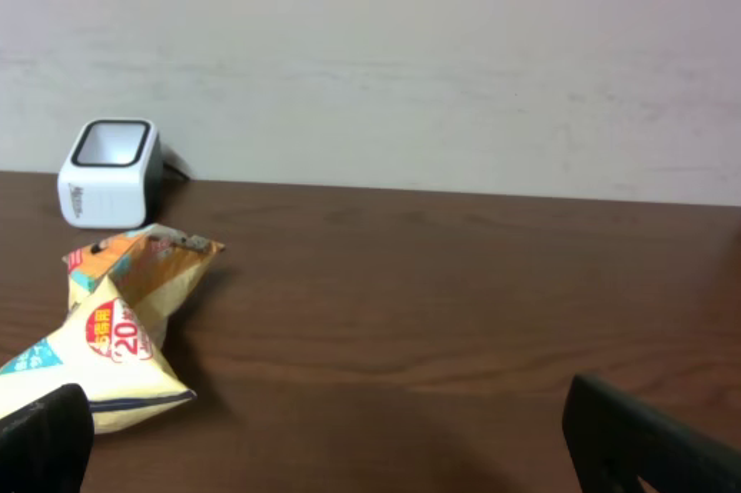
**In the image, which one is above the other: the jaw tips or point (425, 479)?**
the jaw tips

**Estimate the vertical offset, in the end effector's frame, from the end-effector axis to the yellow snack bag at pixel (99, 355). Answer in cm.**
down 6.8

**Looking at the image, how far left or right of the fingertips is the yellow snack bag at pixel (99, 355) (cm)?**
left 10.9

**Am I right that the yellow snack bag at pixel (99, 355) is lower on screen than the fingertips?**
no

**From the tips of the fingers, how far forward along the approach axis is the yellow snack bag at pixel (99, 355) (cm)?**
11.4

